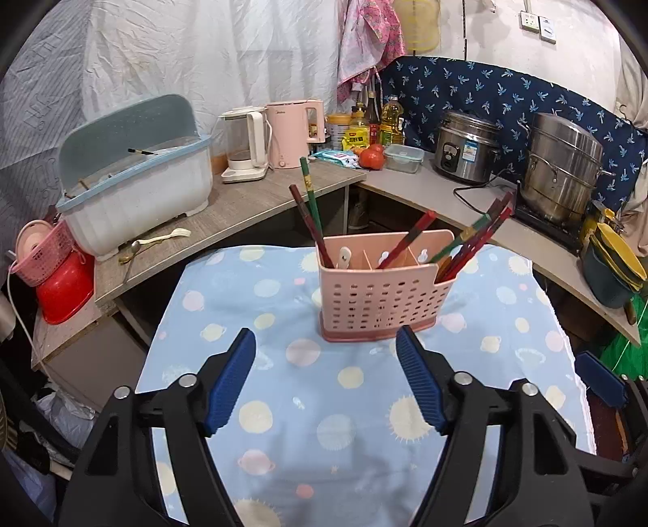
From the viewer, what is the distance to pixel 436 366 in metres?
0.081

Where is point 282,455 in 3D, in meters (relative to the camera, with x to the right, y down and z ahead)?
(-0.051, 0.230, 0.231)

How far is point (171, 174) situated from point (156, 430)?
1.600ft

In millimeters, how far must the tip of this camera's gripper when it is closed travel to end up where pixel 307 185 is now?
192

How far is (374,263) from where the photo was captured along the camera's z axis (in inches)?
13.51

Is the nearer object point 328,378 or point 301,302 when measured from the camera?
point 328,378

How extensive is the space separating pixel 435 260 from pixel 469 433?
24.2 cm

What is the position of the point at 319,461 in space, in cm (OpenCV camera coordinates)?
(-0.6, 23.3, 22.6)

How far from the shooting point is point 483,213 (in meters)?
0.624

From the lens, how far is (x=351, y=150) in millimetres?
917

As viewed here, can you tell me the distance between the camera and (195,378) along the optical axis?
7.1 centimetres

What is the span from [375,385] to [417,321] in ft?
0.382

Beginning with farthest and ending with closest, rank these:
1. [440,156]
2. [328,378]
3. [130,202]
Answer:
[440,156]
[130,202]
[328,378]

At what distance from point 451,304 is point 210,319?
417 mm

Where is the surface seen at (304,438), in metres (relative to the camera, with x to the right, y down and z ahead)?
(-0.024, 0.213, 0.249)

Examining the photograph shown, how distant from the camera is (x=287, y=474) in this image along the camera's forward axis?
21.1cm

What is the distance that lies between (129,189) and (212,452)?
49.8 centimetres

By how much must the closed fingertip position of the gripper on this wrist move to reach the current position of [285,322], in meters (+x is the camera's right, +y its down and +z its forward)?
(-0.061, 0.058, 0.253)

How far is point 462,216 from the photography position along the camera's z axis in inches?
24.16

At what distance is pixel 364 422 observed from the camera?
263mm

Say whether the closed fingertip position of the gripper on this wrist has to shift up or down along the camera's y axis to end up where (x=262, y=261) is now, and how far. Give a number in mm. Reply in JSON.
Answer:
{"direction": "up", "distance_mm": 38}

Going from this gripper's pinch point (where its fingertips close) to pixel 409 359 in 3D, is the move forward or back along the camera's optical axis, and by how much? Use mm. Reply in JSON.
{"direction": "back", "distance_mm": 33}

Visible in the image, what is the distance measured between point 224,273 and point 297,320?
18.1 centimetres

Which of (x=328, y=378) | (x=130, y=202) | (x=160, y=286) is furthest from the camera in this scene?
(x=160, y=286)

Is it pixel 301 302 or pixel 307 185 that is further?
pixel 301 302

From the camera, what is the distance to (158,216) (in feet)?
1.577
